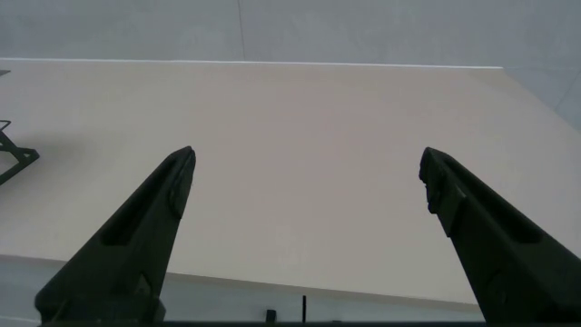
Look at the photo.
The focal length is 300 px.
Quick one: depth of the surface at (x=417, y=306)?
10.8 in

Quick one: depth of the surface at (x=517, y=234)?
3.1 in

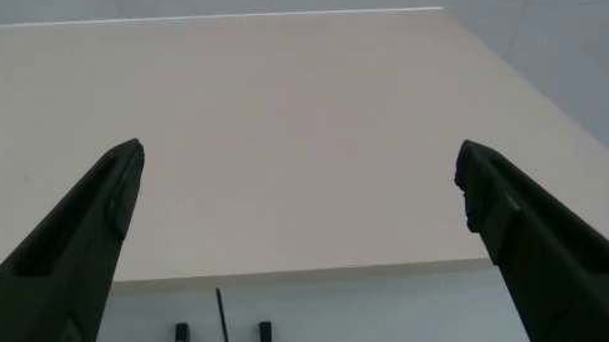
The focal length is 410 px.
Quick one: depth of the surface at (x=365, y=126)?
18.1 in

Quick one: depth of the surface at (x=501, y=196)?
4.1 in

